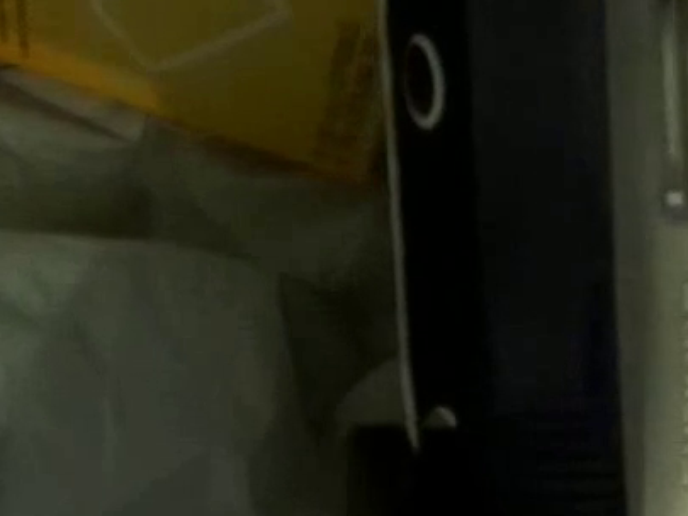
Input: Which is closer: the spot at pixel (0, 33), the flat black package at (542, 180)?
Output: The flat black package at (542, 180)
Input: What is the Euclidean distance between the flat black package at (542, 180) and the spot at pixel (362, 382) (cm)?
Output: Roughly 7 centimeters
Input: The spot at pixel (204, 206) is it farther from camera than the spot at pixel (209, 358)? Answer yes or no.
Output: Yes
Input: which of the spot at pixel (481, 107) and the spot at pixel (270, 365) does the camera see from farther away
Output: The spot at pixel (270, 365)
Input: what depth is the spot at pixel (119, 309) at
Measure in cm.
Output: Roughly 18 centimeters
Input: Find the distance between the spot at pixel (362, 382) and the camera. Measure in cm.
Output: Roughly 21 centimeters
